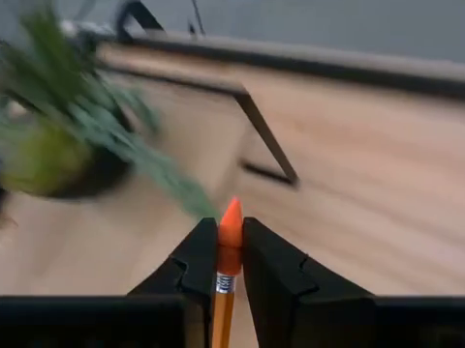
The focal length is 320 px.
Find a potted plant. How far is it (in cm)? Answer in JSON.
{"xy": [50, 135], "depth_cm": 21.9}
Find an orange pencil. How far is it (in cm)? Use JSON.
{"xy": [231, 223], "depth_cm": 10.4}
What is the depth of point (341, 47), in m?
1.402
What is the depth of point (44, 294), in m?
0.278
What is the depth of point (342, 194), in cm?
32.9
